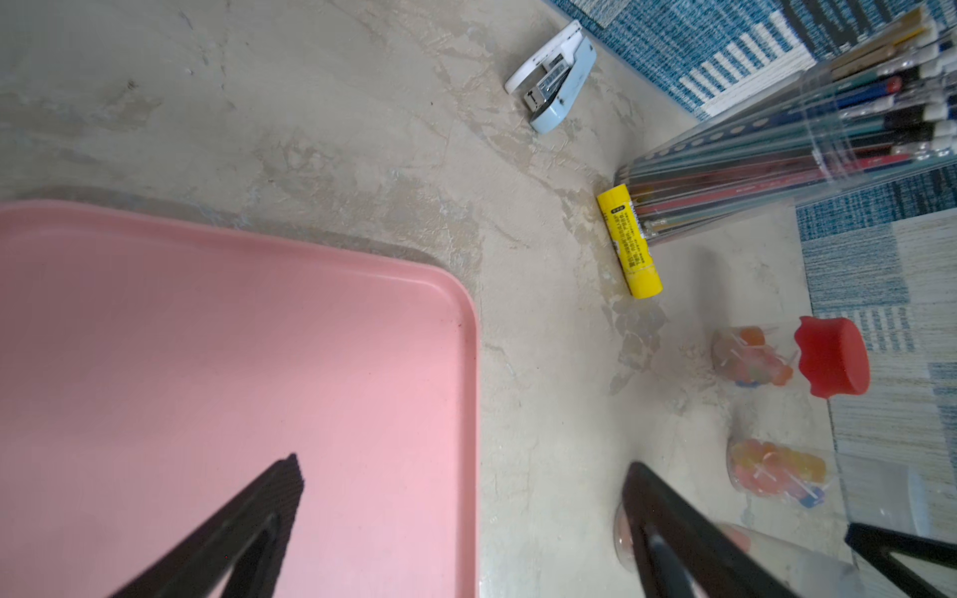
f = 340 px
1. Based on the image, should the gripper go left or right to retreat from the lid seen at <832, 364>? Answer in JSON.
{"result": "left"}
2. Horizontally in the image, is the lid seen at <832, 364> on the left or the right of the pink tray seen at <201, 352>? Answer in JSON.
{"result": "right"}
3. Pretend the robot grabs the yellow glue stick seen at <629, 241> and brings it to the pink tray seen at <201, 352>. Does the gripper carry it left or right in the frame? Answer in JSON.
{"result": "left"}
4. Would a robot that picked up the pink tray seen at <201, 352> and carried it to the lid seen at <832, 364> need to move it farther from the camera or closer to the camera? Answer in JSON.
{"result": "farther"}
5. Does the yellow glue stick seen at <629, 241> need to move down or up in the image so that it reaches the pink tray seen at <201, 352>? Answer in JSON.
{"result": "down"}
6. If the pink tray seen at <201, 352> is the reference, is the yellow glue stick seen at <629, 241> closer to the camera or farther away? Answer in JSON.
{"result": "farther"}
